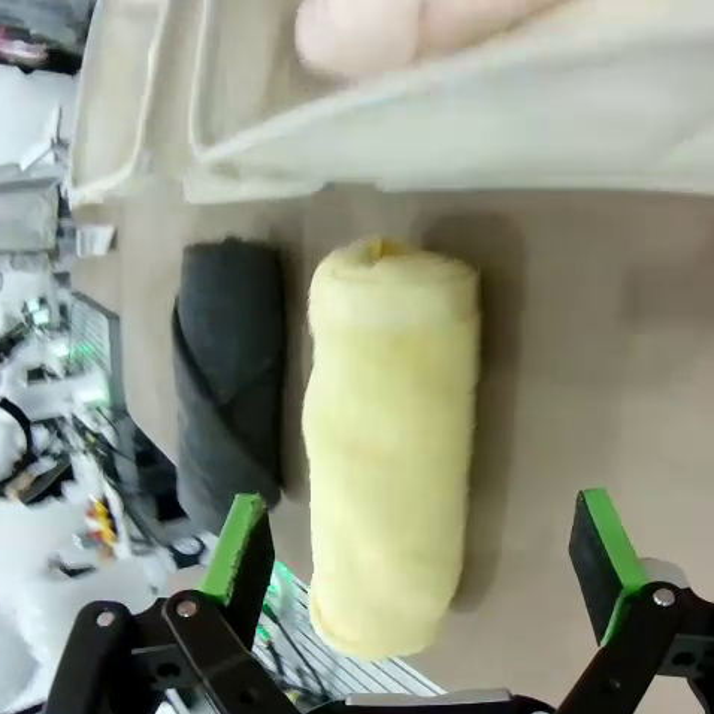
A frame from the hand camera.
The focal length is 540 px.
Find the true width of the pale yellow towel at x=389, y=450. [centimeters]
Answer:
8.0
How far off is the dark grey towel at x=229, y=375 from whoever took this picture in centimeters?
Answer:
35.8
Distance of the pale yellow towel at x=389, y=450 relative to the dark grey towel at x=229, y=375 in centimeters?
Answer:
17.6
